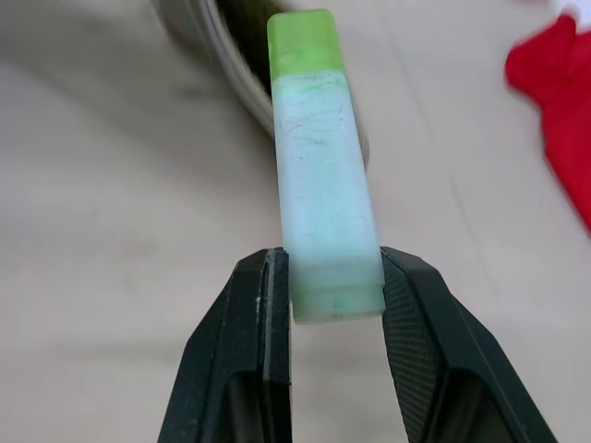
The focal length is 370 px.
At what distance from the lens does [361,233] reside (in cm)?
9.1

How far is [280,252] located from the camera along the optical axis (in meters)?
0.087

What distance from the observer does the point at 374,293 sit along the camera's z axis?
0.084 metres

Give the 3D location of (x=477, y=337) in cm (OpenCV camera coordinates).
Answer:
(3.2, 2.0, 6.2)

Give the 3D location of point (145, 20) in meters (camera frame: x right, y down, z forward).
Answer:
(-0.116, -0.161, 0.289)

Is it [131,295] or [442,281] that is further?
[131,295]

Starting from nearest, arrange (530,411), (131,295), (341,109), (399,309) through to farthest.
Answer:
(530,411)
(399,309)
(341,109)
(131,295)

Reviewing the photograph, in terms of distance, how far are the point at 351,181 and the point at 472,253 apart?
0.224m

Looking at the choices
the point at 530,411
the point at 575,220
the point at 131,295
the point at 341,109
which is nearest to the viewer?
the point at 530,411

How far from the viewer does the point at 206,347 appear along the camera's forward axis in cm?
6.3

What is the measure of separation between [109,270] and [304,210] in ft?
0.465

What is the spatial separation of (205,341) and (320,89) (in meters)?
0.078

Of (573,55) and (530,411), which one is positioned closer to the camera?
(530,411)

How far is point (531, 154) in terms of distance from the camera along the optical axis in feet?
1.227

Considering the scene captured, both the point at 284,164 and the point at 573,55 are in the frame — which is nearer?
the point at 284,164

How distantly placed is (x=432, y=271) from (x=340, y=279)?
0.82 inches

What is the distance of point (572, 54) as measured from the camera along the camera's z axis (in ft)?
1.459

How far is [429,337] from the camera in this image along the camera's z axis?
0.062 metres

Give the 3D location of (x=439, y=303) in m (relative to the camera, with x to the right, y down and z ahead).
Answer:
(0.027, 0.015, 0.067)

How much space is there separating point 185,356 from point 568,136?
0.465 m

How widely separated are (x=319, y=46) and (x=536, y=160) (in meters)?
0.354

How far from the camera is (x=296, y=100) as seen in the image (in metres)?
0.107

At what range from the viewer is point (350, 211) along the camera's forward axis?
0.305 feet
